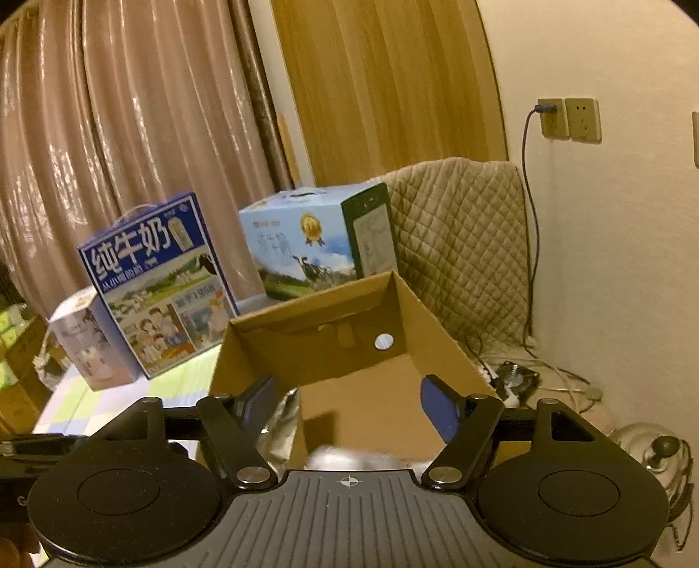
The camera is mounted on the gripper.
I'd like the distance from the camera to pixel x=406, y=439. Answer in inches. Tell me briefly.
In camera coordinates, pixel x=406, y=439 has a depth of 13 inches.
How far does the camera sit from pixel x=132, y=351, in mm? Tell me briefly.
Pixel x=132, y=351 appears at a camera distance of 493 millimeters.
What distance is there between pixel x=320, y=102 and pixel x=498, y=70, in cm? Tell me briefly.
distance from pixel x=320, y=102 to pixel x=498, y=70 is roughly 46 centimeters
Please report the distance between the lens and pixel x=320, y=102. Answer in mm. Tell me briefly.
The z-distance from the camera to pixel x=320, y=102 is 580 millimeters.
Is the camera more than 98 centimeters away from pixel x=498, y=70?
No.
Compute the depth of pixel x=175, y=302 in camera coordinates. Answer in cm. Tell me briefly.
From the viewpoint of this photo, pixel x=175, y=302 is 52 centimeters away.
